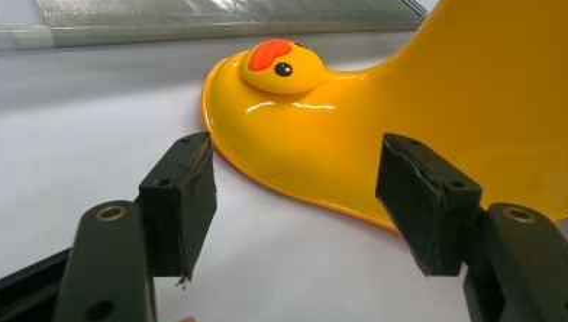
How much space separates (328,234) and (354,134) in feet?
0.183

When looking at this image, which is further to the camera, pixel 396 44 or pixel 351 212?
pixel 396 44

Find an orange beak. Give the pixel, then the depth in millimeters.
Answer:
(270,55), 164 millimeters

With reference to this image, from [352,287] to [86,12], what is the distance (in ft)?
0.758

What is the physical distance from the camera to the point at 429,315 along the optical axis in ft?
0.535

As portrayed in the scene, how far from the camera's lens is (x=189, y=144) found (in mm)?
92

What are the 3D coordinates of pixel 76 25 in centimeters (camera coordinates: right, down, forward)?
(-12.6, -8.2, 18.6)

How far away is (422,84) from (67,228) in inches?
6.80

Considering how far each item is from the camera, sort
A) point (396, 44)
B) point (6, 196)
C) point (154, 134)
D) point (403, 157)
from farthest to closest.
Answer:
point (396, 44) > point (154, 134) > point (6, 196) > point (403, 157)

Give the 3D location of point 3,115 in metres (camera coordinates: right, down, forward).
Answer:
(-0.130, -0.021, 0.142)

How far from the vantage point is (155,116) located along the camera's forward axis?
0.173m

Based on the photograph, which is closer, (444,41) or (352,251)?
(444,41)

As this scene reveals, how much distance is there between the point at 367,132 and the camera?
17.2cm

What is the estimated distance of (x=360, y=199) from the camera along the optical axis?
0.581 ft

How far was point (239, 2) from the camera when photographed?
279 millimetres

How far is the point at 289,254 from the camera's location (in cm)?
15.4

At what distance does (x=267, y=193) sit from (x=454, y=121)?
10.2 centimetres

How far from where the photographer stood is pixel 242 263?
143mm
